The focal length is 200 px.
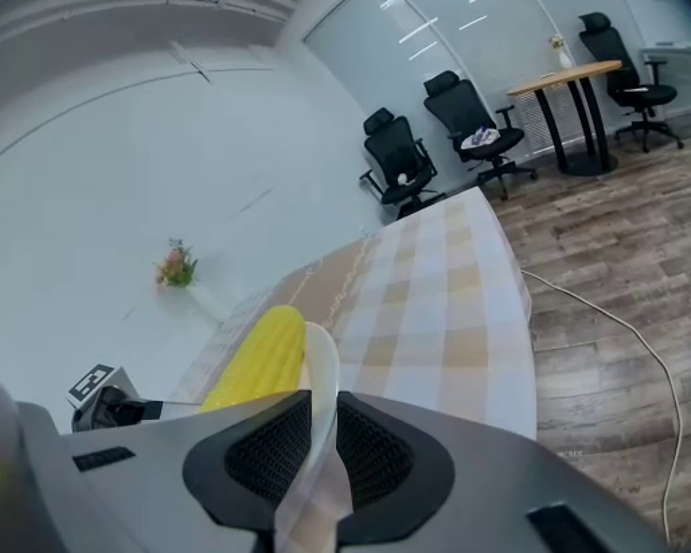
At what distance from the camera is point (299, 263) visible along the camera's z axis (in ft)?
3.734

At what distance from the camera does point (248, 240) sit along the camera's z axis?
0.940 m

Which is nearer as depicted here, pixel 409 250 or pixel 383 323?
pixel 383 323

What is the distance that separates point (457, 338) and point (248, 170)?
128.3cm

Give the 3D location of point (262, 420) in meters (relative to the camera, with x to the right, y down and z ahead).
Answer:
(-0.033, 0.058, 0.067)

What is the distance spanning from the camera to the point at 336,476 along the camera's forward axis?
0.104 meters

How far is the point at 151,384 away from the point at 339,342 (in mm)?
809

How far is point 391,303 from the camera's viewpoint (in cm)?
20.8

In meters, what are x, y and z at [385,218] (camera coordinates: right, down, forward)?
(0.417, -0.607, 2.098)

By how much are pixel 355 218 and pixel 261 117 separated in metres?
1.066

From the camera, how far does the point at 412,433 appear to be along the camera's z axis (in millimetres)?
61

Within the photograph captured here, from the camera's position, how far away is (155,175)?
65.5cm

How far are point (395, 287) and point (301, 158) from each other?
152.4cm

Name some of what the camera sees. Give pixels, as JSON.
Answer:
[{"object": "white cable", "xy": [627, 324]}]

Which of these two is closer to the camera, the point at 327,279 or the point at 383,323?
the point at 383,323

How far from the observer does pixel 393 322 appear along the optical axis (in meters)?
0.187

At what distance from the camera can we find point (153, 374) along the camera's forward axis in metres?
0.509

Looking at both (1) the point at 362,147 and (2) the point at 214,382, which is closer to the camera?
(2) the point at 214,382
